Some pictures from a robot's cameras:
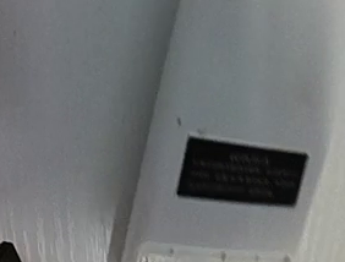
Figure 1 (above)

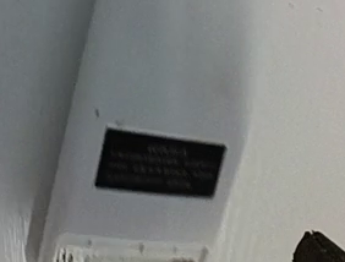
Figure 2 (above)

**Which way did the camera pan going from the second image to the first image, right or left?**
left

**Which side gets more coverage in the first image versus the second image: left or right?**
left

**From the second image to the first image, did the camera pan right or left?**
left

